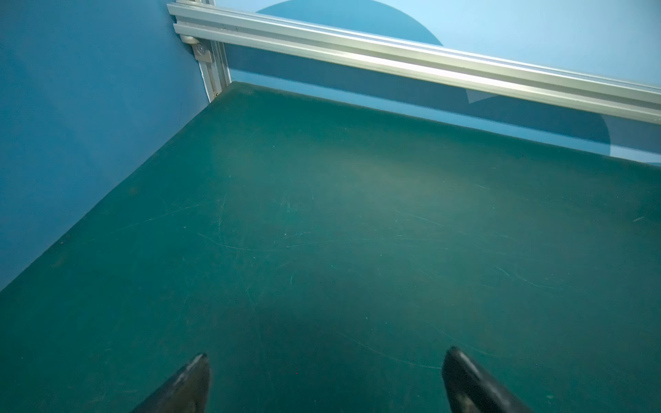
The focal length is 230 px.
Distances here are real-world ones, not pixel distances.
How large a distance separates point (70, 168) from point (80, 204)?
0.109 feet

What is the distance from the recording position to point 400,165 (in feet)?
0.953

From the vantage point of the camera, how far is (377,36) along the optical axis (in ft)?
0.933

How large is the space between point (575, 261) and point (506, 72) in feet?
0.682

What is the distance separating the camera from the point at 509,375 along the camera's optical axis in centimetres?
16.0

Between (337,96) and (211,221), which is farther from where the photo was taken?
(337,96)

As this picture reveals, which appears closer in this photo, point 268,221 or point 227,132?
point 268,221

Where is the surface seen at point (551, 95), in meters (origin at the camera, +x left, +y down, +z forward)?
(-0.266, -0.145, 0.273)

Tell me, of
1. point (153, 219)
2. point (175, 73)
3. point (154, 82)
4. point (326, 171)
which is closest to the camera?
point (153, 219)

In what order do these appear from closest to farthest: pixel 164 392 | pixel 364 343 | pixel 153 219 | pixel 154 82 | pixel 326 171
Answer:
pixel 164 392
pixel 364 343
pixel 153 219
pixel 326 171
pixel 154 82

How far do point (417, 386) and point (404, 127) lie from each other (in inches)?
12.29

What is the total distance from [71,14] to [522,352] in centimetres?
47.2

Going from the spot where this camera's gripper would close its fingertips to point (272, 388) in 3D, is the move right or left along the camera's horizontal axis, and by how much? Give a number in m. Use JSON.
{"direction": "left", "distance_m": 0.032}

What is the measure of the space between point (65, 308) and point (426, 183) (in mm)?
336

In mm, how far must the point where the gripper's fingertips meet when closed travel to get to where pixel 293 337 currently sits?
75

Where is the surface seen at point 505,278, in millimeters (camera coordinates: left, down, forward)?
(-161, 43, 207)

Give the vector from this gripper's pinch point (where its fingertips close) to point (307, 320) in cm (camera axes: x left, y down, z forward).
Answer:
(1.3, 1.3, 7.6)

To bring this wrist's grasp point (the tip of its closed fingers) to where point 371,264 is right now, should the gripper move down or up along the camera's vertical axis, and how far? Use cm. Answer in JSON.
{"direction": "up", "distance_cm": 2.0}

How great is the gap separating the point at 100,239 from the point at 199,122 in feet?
0.602

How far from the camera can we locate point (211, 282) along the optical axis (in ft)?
0.590

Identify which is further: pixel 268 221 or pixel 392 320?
pixel 268 221

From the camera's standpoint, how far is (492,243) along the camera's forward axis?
0.230 meters

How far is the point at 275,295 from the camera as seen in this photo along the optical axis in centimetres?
17.9

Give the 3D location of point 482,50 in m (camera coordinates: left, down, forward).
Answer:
(-0.206, -0.217, 0.304)

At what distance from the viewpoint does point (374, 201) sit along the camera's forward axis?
0.249 meters

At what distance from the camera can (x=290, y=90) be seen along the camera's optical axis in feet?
1.238

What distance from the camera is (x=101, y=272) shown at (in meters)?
0.178
